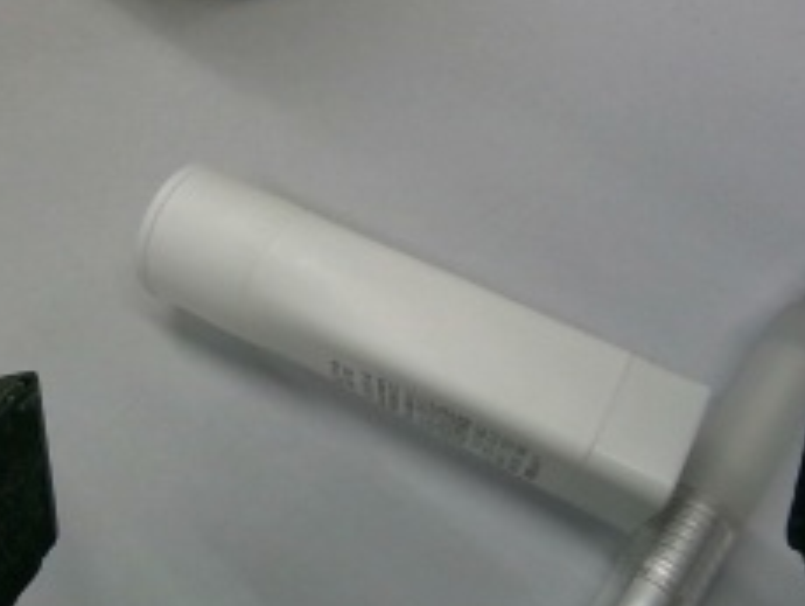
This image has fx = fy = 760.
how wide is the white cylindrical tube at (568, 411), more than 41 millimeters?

no

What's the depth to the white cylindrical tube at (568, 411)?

103 millimeters

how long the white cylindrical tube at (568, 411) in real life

86 millimeters

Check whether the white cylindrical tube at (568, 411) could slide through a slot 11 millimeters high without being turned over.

no

